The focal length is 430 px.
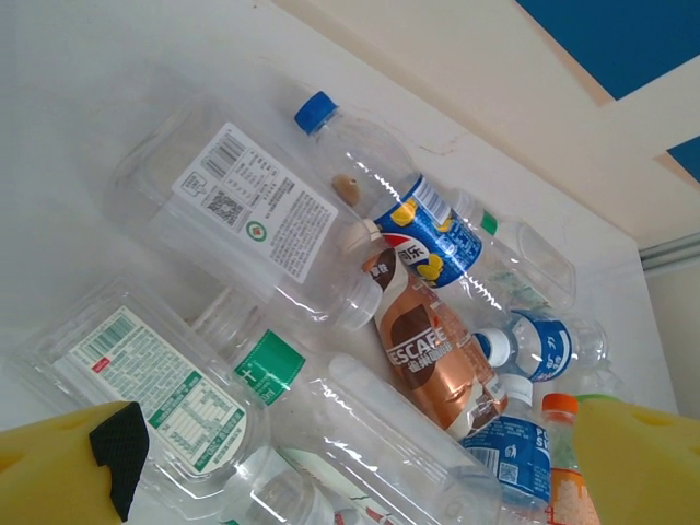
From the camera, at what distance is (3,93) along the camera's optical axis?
22.6 centimetres

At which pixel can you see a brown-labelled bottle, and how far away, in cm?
[421, 362], 28.6 cm

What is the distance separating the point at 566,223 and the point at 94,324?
1.897 ft

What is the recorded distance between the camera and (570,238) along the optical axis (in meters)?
0.576

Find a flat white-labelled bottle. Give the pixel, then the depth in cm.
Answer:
(257, 219), 23.7 cm

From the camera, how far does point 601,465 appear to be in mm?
84

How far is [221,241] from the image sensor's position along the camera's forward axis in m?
0.220

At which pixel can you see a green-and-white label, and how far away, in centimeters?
(143, 383), 16.9 centimeters

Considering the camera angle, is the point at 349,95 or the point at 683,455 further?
the point at 349,95

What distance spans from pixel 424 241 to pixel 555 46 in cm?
25.2

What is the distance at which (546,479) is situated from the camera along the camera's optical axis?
297mm

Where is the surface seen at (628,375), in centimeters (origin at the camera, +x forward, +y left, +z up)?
(55.3, -36.0, -14.8)

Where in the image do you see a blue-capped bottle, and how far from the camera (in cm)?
(421, 234), 32.0 cm

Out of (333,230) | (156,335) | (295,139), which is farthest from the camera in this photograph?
(295,139)

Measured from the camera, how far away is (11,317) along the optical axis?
0.199 meters

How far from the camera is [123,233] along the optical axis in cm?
24.0

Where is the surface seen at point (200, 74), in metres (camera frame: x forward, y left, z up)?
(0.304, 0.107, 0.133)

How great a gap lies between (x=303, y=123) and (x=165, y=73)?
97 mm

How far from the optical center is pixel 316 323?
9.55 inches

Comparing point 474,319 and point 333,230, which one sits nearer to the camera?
point 333,230

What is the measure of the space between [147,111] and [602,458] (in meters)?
0.292
